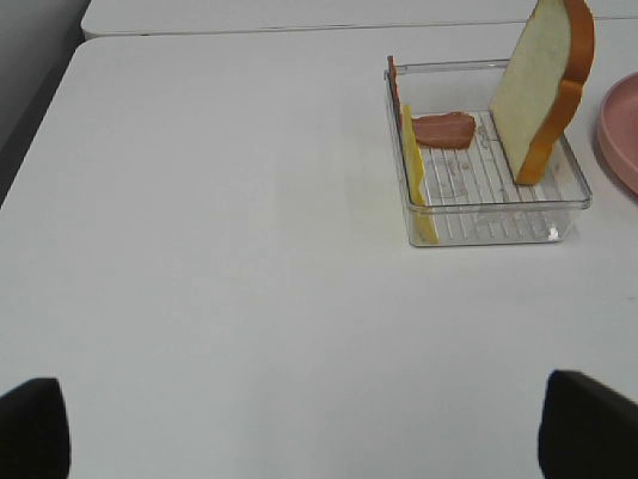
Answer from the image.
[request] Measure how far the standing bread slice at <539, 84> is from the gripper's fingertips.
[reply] 43.1 cm
